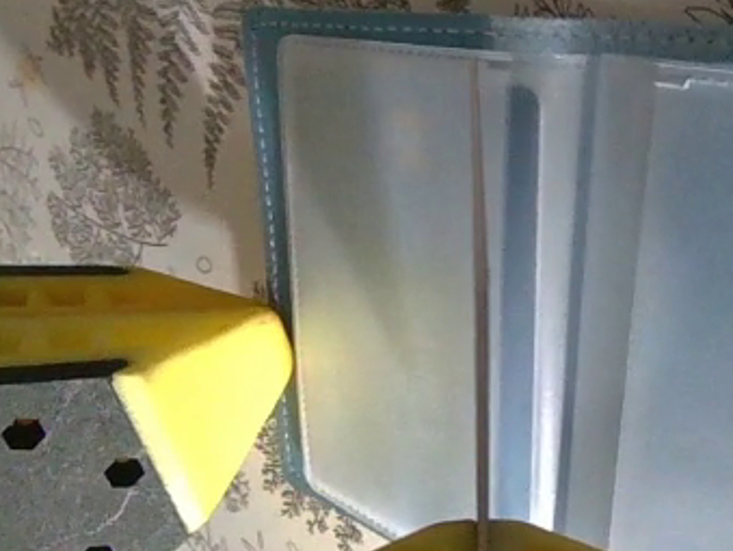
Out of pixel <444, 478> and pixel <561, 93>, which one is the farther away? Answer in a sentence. Ranking pixel <444, 478> and pixel <561, 93> by depth, the farther comes out as pixel <444, 478>.
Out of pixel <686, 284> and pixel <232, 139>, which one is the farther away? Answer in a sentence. Ranking pixel <686, 284> and pixel <232, 139> by depth, the farther comes out as pixel <232, 139>.
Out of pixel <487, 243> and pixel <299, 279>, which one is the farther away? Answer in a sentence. Ranking pixel <487, 243> and pixel <299, 279> by depth, the farther comes out as pixel <299, 279>.
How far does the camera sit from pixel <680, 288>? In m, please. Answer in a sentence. Judging by eye, pixel <680, 288> is 0.108 m from the camera.
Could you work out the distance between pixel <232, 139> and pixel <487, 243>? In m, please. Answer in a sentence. The segment joining pixel <232, 139> and pixel <487, 243> has a length of 0.082 m.
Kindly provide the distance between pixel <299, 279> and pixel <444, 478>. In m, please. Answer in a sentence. A straight line from pixel <299, 279> to pixel <444, 478> would be 0.048 m long.
